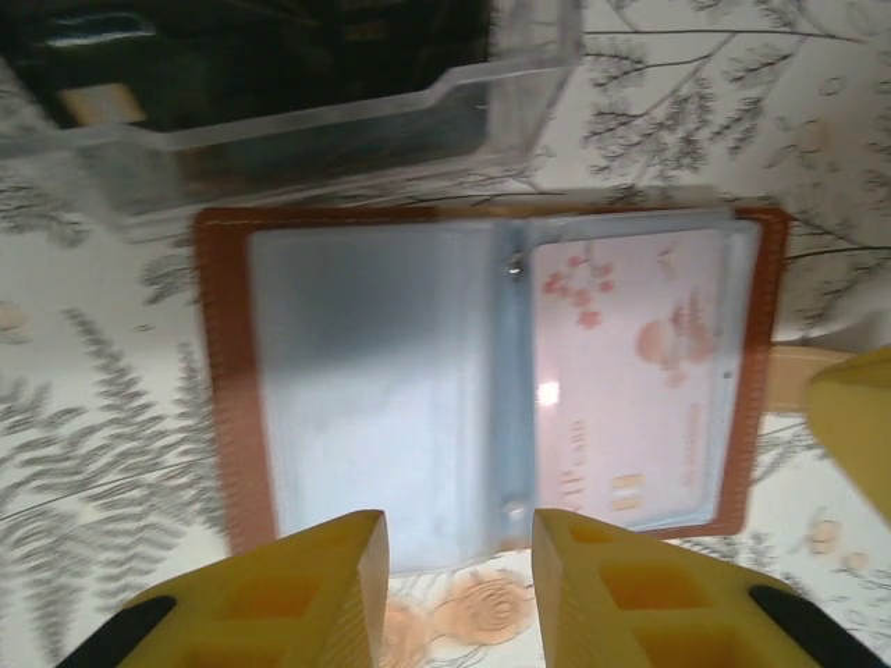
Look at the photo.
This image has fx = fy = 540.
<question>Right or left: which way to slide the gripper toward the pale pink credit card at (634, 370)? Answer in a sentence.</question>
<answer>For alignment with the pale pink credit card at (634, 370), the direction of travel is right.</answer>
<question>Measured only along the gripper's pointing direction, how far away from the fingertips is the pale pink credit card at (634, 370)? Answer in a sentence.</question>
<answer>The approach depth from the fingertips to the pale pink credit card at (634, 370) is about 60 millimetres.</answer>
